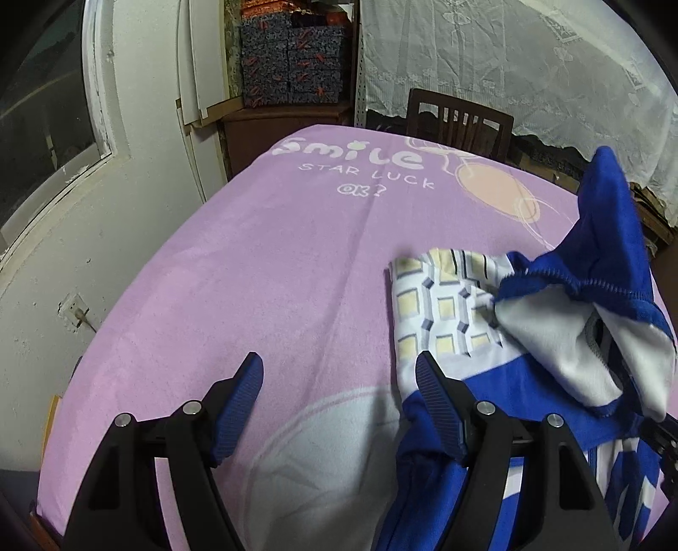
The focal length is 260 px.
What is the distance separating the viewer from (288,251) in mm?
231

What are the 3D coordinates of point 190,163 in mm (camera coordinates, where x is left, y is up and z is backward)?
(684, 566, -944)

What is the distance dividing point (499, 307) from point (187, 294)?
249mm

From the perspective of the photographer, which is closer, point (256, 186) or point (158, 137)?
point (256, 186)

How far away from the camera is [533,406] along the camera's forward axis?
126mm

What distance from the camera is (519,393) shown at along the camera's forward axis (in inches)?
5.29

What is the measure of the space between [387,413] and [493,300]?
122 millimetres

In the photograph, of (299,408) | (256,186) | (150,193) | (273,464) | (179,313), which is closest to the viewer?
(273,464)

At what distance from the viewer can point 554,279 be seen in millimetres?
133

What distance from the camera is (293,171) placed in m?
0.338

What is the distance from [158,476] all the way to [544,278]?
0.930 feet

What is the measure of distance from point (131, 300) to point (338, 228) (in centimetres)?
21.6

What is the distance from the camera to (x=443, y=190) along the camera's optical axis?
0.318 metres

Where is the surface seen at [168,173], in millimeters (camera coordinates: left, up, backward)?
(731, 486, -848)

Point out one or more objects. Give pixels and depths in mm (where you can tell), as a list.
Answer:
- dark wooden chair [458,123]: 648 mm
- window [47,106]
- yellow-square patterned panel [441,305]: 179 mm
- lace curtain [530,64]
- pink-covered table [263,263]: 220 mm

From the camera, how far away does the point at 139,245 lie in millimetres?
815

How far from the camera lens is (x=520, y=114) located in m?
0.638

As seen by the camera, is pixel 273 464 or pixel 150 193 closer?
pixel 273 464
